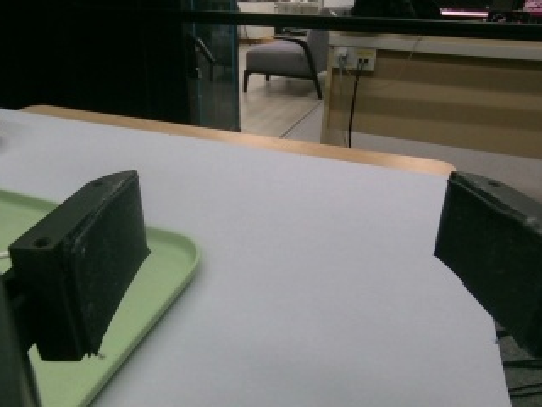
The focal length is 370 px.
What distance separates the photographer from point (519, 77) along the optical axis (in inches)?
47.65

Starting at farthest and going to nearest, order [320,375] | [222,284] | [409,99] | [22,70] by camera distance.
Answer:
[409,99] > [22,70] > [222,284] > [320,375]

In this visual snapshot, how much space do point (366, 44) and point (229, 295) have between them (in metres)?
1.325

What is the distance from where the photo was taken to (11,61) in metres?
1.050

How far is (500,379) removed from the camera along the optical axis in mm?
201

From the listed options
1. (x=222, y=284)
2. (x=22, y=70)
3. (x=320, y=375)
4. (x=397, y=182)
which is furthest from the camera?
(x=22, y=70)

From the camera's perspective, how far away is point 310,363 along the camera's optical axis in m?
0.212

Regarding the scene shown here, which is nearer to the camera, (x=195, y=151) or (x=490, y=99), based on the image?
(x=195, y=151)

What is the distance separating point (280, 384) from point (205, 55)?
1584 mm

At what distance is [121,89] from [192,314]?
49.99 inches

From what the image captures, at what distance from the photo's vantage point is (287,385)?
20.0cm

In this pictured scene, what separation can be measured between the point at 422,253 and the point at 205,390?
0.648ft

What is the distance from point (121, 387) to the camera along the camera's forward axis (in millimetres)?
201

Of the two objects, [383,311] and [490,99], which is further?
[490,99]

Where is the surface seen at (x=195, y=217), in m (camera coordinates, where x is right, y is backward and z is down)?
(-0.072, -0.353, 0.014)

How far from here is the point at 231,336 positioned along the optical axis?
231mm

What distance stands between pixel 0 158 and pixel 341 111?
4.104 feet

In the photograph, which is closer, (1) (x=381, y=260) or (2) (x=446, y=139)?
(1) (x=381, y=260)

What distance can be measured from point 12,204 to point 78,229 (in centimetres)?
35.1

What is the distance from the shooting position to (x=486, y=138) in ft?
4.357

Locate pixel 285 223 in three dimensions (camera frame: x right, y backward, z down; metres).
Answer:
(0.014, -0.344, 0.018)

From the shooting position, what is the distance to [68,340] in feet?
0.247

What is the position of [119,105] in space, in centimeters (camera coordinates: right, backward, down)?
(-54.9, -133.2, -35.3)
